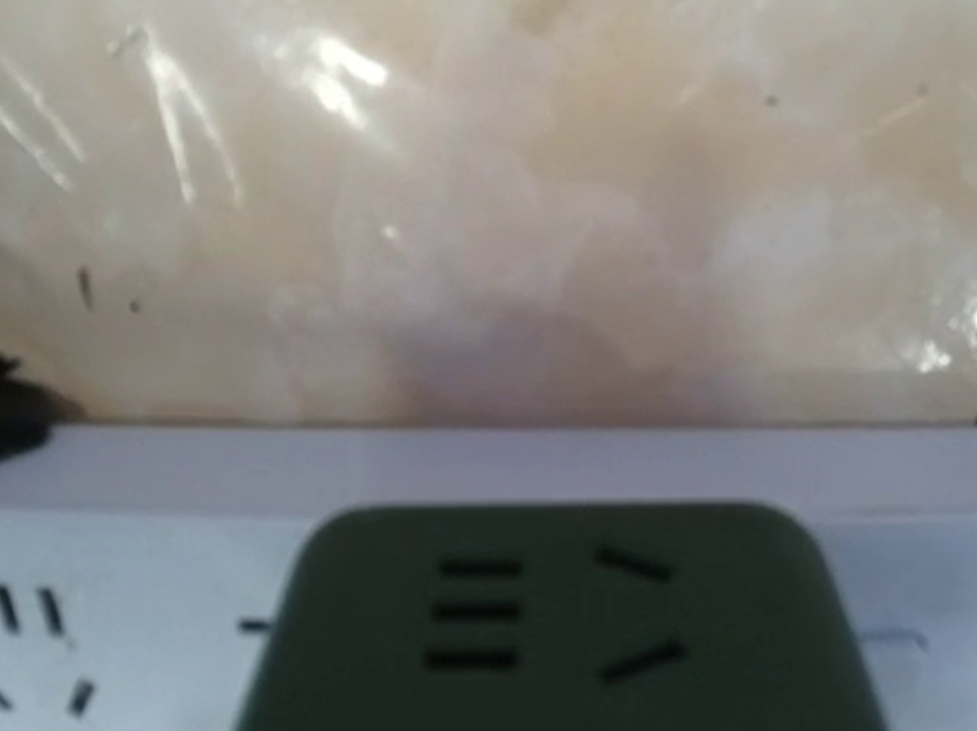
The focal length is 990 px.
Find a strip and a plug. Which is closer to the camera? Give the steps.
Strip: at (512, 487), depth ~ 11.1 cm
Plug: at (542, 661), depth ~ 7.4 cm
Depths: 7.4 < 11.1
Closer: plug
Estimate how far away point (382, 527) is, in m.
0.09
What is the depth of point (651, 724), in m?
0.07
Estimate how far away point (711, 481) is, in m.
0.12
